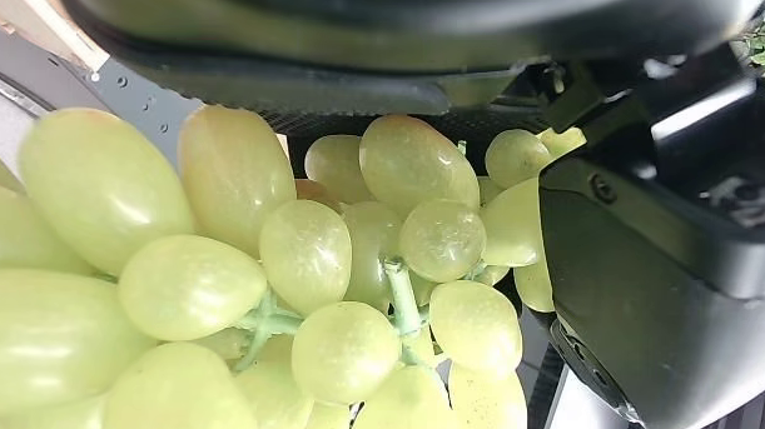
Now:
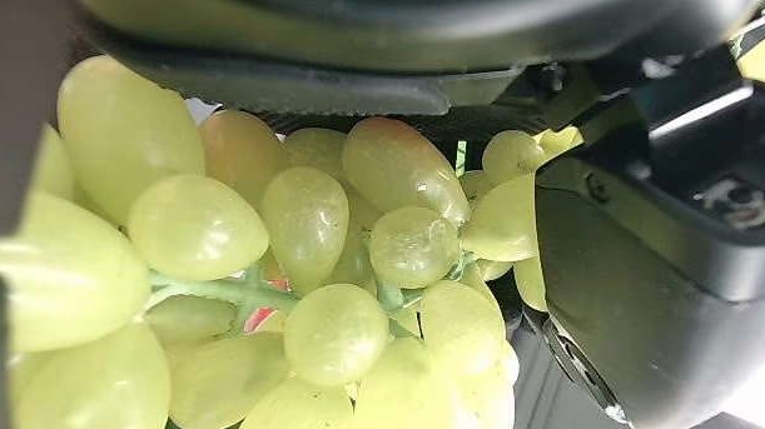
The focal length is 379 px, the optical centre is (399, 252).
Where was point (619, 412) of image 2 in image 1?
on the gripper
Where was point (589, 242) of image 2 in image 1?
on the gripper
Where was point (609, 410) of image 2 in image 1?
on the gripper
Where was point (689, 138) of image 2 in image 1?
on the gripper
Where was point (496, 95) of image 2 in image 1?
on the gripper
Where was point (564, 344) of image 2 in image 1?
on the gripper
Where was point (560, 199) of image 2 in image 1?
on the gripper
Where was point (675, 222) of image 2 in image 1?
on the gripper
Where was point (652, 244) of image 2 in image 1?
on the gripper
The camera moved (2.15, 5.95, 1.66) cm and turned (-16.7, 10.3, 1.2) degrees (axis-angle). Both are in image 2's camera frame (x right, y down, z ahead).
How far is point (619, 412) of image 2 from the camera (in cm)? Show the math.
Same point in image 1: it moves with the camera, so can't triangulate
Depth by eye ≈ 8.9 cm
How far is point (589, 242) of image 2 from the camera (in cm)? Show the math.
Same point in image 1: it moves with the camera, so can't triangulate
Depth by eye ≈ 7.0 cm
